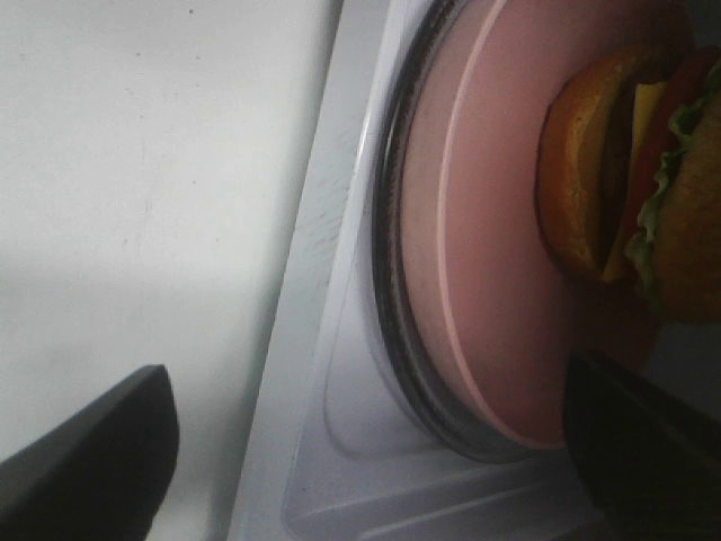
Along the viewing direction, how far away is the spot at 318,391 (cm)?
I'd say 19.0 cm.
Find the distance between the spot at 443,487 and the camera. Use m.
Around 0.238 m.
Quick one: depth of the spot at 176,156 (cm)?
I'd estimate 19.0 cm.
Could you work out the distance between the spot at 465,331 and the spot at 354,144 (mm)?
Around 90 mm, point to point.
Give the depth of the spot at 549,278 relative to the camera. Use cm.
25.6 cm.
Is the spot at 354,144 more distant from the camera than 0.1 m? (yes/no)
Yes.
